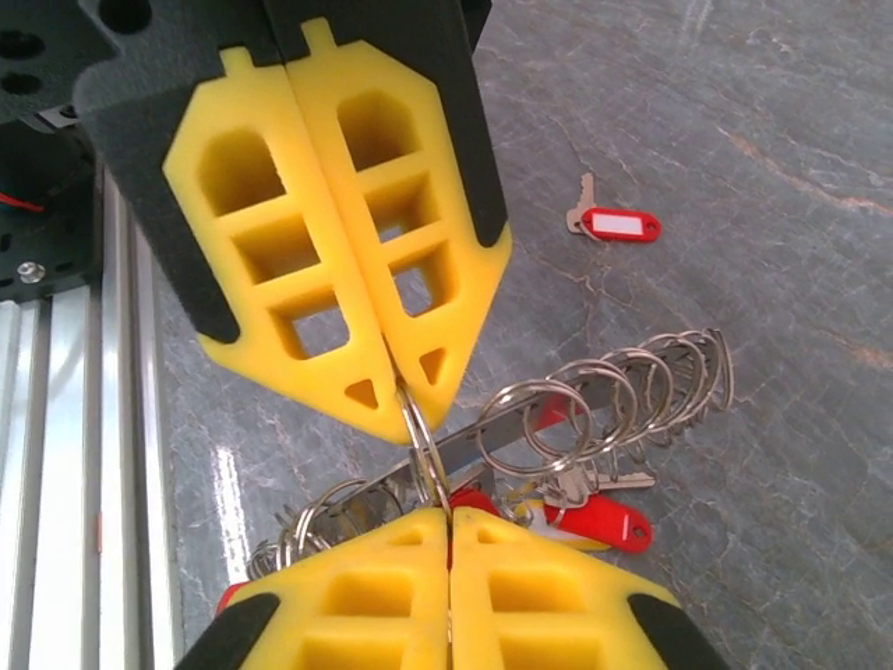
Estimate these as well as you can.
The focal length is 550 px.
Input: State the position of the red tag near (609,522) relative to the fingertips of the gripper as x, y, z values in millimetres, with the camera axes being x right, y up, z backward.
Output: (67, -48, -141)
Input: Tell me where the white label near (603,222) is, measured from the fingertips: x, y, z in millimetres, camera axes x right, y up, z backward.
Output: (92, 101, -239)
